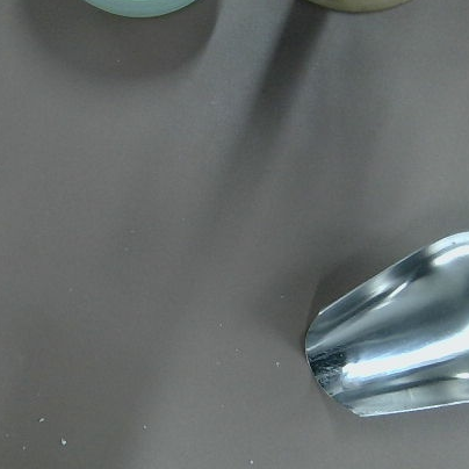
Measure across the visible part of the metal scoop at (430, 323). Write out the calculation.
Real size ~ 9.6 cm
Opposite edges: (419, 249), (443, 405)
Size in pixels = sqrt((443 - 419)**2 + (405 - 249)**2) = 158 px
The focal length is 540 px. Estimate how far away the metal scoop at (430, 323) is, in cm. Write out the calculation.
Distance = focal length * real size / size in pixels = 540 * 9.6 / 158 = 32.8 cm
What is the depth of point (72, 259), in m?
0.345
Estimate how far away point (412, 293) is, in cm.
32.7
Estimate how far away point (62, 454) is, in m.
0.335
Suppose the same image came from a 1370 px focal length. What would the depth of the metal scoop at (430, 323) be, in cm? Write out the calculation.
Distance = focal length * real size / size in pixels = 1370 * 9.6 / 158 = 83.2 cm
